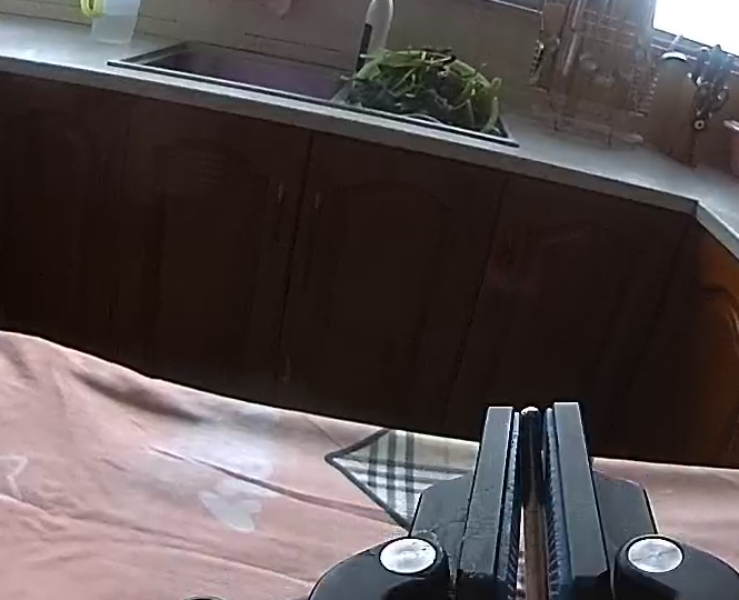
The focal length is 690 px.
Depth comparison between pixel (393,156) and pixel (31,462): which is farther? pixel (393,156)
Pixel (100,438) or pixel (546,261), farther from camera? pixel (546,261)
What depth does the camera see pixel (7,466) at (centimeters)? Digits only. 36.9
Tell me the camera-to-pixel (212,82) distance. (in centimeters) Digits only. 119.8
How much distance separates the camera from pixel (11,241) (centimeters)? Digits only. 127.9
